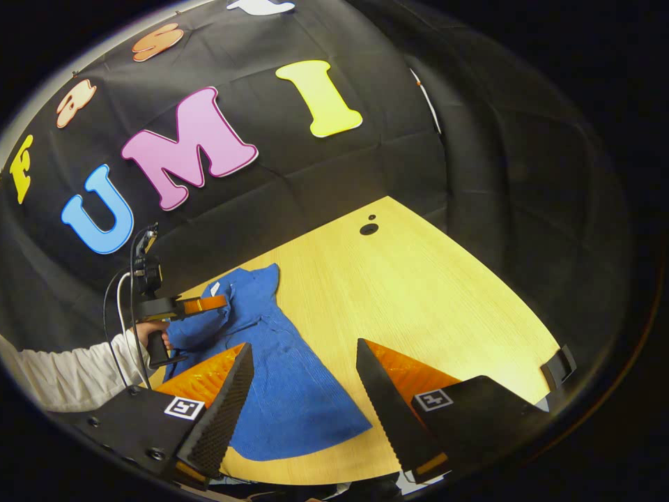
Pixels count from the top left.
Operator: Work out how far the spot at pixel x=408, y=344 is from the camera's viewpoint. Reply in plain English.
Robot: About 30.0 cm from the camera.
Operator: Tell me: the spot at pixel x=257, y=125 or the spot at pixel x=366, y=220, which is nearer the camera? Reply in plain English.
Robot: The spot at pixel x=257, y=125 is the nearer one.
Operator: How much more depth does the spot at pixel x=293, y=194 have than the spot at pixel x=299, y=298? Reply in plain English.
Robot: Roughly 15.7 cm farther from the camera.
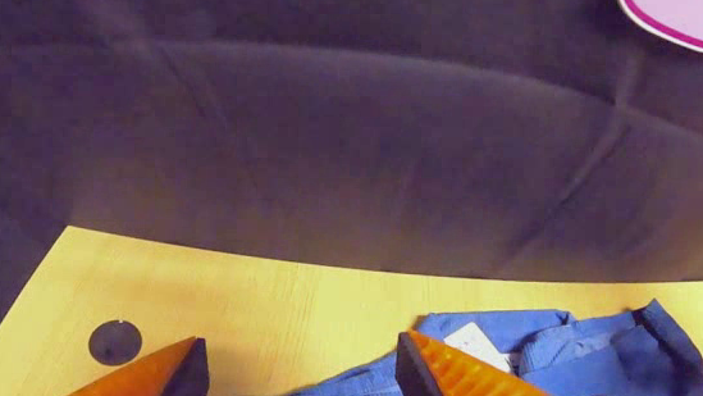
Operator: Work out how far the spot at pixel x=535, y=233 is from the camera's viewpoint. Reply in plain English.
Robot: About 37.9 cm from the camera.
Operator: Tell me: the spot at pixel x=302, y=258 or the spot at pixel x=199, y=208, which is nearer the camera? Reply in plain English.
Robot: The spot at pixel x=199, y=208 is the nearer one.
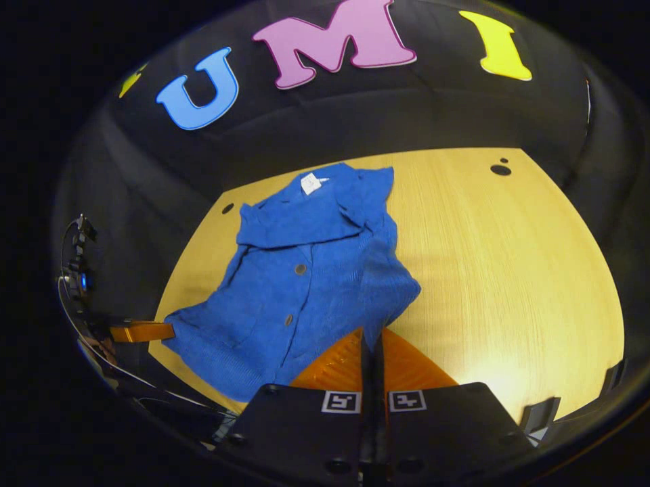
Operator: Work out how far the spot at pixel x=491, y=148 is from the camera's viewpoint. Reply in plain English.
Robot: About 44.4 cm from the camera.
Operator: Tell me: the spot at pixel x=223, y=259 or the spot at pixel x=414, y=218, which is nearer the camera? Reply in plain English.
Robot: The spot at pixel x=414, y=218 is the nearer one.
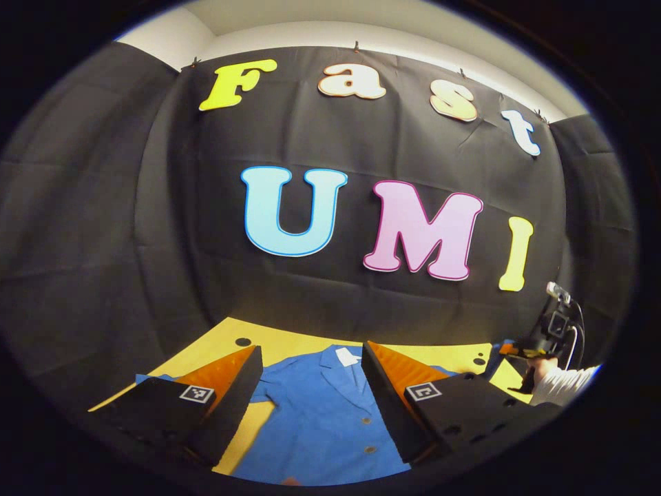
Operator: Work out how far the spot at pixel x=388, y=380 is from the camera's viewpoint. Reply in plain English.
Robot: About 8.9 cm from the camera.
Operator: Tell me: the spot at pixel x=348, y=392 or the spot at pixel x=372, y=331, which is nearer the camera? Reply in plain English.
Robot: The spot at pixel x=348, y=392 is the nearer one.
